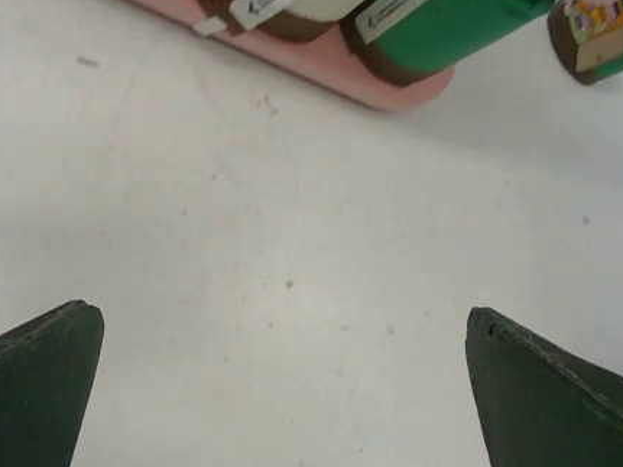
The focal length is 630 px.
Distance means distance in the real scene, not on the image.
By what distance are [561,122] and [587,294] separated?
0.620 ft

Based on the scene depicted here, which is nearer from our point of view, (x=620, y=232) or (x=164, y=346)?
(x=164, y=346)

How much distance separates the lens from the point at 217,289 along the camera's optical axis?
15.15 inches

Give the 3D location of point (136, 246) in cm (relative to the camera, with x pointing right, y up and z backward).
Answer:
(-10.1, -0.8, -36.0)

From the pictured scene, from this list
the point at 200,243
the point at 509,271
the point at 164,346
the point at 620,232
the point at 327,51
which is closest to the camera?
the point at 164,346

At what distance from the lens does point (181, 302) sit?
369 mm

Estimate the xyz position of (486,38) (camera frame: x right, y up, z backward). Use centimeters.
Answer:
(11.8, 13.2, -42.7)

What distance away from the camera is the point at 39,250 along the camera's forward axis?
32.7 cm

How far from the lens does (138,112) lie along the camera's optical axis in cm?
38.1

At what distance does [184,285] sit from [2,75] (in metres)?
0.153

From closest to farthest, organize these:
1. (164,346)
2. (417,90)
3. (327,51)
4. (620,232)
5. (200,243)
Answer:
(164,346)
(200,243)
(327,51)
(417,90)
(620,232)

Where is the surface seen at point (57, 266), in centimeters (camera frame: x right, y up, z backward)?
(-13.5, -1.8, -33.0)

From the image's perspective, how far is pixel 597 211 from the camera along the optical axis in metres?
0.686

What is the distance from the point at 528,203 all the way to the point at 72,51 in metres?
0.435

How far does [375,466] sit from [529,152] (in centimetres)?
36.2

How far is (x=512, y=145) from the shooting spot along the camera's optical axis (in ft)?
2.019

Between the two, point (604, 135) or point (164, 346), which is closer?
point (164, 346)

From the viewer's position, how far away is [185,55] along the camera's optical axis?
0.411 metres

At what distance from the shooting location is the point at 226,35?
0.407 m

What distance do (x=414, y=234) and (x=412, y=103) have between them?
10.4 centimetres

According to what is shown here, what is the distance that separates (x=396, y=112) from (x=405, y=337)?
0.613 feet

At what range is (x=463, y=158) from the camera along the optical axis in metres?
0.564
